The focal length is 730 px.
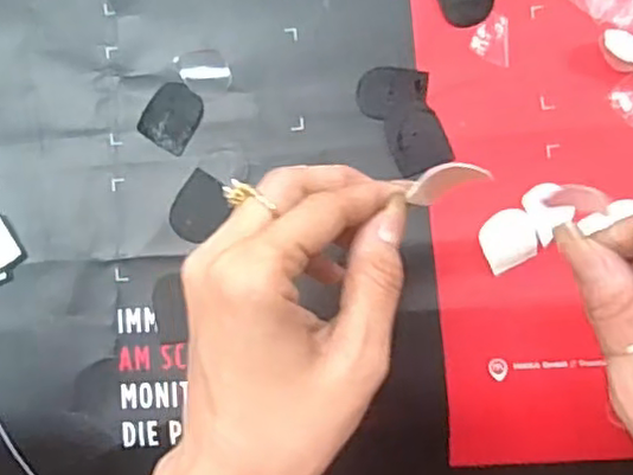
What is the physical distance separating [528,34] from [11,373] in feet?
1.017

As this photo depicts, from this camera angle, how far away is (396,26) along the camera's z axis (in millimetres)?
370

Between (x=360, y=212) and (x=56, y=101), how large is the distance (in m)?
0.191

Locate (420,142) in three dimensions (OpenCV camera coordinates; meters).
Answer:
(0.050, -0.047, 0.367)

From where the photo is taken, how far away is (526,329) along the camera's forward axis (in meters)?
0.364

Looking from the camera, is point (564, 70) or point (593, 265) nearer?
point (593, 265)

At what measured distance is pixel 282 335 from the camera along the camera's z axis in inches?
9.23

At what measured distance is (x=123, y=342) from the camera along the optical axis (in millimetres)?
361

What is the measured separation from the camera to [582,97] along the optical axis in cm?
37.3

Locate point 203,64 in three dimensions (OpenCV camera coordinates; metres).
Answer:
(-0.059, -0.090, 0.368)

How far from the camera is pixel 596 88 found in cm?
37.2

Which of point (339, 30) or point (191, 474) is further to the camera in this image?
point (339, 30)

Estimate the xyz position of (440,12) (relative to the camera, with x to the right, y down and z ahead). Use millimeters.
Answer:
(60, -113, 370)

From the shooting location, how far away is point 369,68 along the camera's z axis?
371 mm

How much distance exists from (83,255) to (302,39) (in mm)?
158

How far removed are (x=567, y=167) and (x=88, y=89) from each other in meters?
0.242

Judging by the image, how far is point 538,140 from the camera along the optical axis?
1.217ft

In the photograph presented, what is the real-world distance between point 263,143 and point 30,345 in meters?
0.157

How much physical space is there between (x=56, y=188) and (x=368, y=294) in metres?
0.191

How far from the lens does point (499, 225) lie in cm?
36.3
